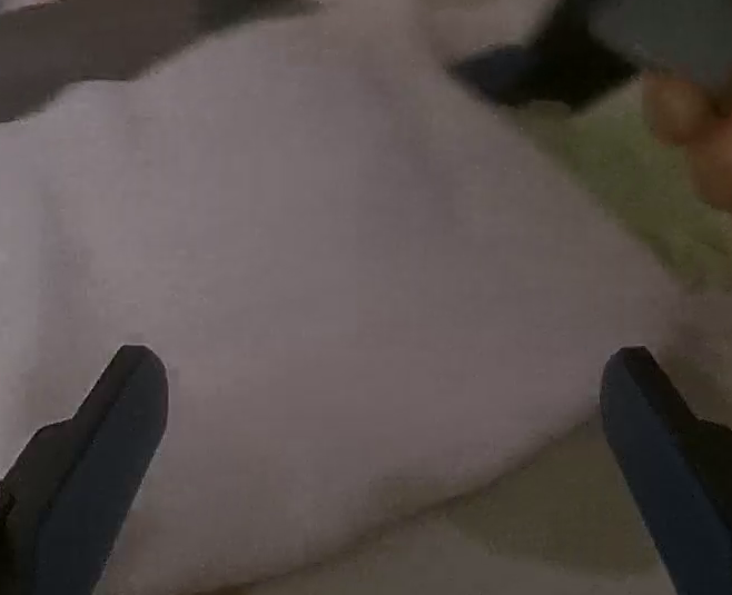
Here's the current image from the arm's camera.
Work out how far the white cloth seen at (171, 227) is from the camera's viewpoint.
approx. 19.6 centimetres
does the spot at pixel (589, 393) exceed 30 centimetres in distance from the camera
no
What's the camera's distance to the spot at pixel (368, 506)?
approx. 16.2 centimetres
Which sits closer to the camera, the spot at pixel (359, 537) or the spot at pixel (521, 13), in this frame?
the spot at pixel (359, 537)
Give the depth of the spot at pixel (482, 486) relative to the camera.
approx. 16.7 centimetres
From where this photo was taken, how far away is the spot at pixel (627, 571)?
approx. 15.3 centimetres
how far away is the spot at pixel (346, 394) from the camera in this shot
approx. 17.6 centimetres
